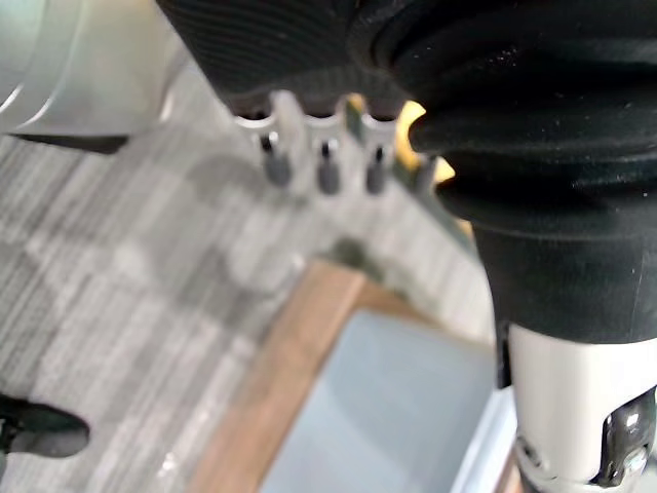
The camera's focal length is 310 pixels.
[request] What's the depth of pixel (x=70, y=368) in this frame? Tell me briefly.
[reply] 478 millimeters.
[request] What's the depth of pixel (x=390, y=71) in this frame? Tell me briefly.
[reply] 65 millimeters.
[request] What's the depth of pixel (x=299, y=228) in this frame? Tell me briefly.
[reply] 644 millimeters.
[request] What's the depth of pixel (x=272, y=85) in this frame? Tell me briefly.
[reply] 89 millimeters.
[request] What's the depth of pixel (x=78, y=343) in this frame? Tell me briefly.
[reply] 479 millimeters.
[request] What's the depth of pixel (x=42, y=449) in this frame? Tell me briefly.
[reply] 452 millimeters.
